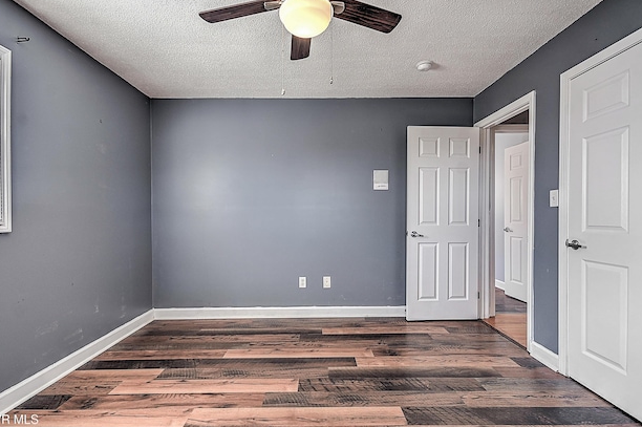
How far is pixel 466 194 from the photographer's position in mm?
3969

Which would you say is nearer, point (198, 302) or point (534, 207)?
point (534, 207)

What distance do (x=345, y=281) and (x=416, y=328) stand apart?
2.91 ft

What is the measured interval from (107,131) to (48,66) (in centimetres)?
76

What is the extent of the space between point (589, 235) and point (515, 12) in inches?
58.0

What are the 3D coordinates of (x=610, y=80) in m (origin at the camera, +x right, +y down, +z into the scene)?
(1.69, -0.78, 2.23)

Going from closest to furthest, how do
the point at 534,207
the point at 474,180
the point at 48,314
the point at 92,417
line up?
the point at 92,417 → the point at 48,314 → the point at 534,207 → the point at 474,180

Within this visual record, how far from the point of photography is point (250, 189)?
4.12m

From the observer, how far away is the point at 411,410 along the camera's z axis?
84.9 inches

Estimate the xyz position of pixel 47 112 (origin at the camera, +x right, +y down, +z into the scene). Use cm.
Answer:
(-182, -67, 253)

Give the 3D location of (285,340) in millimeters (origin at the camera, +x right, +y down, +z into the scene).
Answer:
(-313, 1128, 3362)

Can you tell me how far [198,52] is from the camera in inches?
117

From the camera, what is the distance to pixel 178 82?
11.9 feet

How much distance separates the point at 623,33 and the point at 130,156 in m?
3.86

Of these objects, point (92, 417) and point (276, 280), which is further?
point (276, 280)

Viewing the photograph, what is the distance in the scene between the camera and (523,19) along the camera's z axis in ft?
8.11

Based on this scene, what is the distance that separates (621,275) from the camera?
2.14m

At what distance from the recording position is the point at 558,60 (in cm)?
269

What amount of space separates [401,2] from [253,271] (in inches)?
114

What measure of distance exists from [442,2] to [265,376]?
8.67ft

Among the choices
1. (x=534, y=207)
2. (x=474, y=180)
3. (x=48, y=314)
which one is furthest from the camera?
(x=474, y=180)

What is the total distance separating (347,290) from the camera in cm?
414

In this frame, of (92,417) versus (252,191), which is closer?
(92,417)
